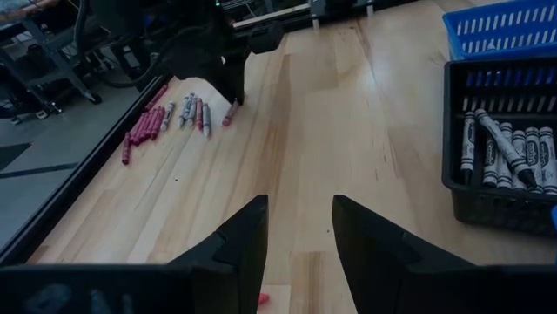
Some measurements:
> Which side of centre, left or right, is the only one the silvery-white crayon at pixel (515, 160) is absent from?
left
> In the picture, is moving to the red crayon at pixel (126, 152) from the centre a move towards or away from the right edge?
away from
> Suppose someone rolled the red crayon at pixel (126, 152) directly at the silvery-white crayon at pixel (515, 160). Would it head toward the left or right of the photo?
right
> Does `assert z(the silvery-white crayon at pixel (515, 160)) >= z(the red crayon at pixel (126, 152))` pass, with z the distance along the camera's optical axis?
no
